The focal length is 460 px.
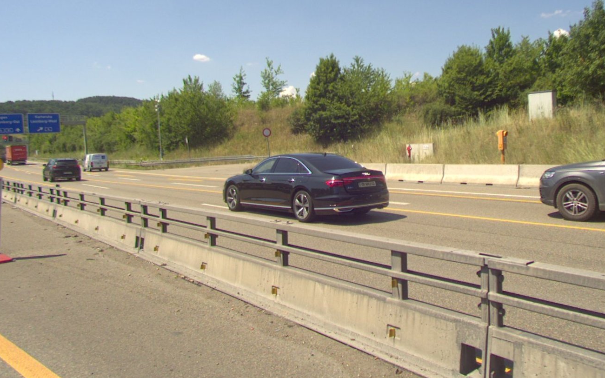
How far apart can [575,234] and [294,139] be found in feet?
156

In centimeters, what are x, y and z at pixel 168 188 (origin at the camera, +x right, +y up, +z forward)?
(-601, 4, 2162)

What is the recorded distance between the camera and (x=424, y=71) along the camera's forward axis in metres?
53.6

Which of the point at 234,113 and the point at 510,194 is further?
the point at 234,113

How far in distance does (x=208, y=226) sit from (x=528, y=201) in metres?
8.11

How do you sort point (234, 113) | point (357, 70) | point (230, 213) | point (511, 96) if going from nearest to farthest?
point (230, 213)
point (511, 96)
point (357, 70)
point (234, 113)

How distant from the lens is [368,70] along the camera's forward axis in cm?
4943

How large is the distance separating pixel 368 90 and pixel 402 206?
4205 centimetres

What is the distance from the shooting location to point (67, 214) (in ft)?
36.9

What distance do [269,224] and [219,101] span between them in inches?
2055

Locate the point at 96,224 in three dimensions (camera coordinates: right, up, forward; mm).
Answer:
(-3927, -653, 9337)

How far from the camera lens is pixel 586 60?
67.3 ft

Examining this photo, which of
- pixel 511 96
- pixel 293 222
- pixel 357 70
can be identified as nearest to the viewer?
pixel 293 222

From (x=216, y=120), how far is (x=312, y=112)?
14.7 m

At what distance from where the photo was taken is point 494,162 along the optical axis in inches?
793

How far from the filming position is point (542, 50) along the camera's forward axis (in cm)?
3996

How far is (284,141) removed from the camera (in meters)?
54.7

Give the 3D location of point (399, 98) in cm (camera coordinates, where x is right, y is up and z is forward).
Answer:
(1025, 925, 4765)

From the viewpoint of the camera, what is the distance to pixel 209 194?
17.8 meters

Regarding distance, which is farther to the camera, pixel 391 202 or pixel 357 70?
pixel 357 70

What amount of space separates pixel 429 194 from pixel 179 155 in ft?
176

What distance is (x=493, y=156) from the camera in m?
21.3

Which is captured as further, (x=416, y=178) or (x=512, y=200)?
(x=512, y=200)
